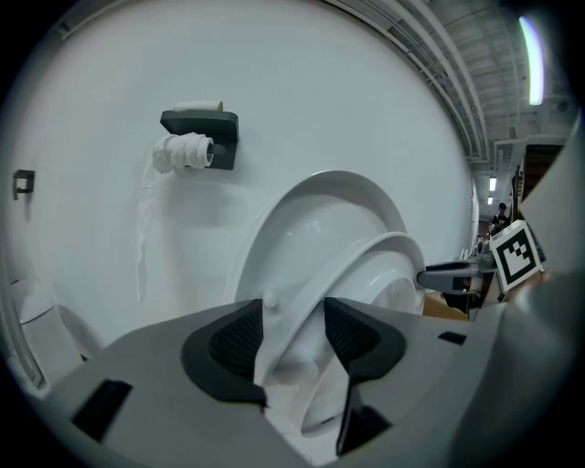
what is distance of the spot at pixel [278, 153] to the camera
About 0.325 m.
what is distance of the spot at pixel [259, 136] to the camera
About 0.302 m.
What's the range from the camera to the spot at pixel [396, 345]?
About 0.036 m.
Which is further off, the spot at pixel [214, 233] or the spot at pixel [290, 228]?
The spot at pixel [214, 233].
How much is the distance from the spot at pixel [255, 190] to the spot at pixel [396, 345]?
About 0.348 m.
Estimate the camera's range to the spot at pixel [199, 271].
About 0.303 m.
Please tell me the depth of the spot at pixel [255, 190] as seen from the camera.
About 0.322 m.
